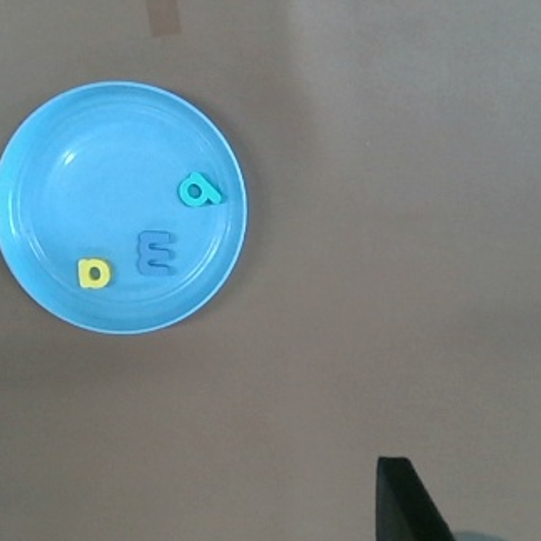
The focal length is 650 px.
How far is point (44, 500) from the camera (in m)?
0.564
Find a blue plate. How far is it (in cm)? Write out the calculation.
Position in the image: (117, 182)
Edges: (29, 117), (210, 297)
Span in the image = √((210 - 29)² + (297 - 117)²) = 255 px
Real span ≈ 19.7 cm
Distance = focal length · real span / span in the image = 650 · 19.7 / 255 = 50.2 cm
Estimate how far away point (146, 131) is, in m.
0.512
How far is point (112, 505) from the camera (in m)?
0.564
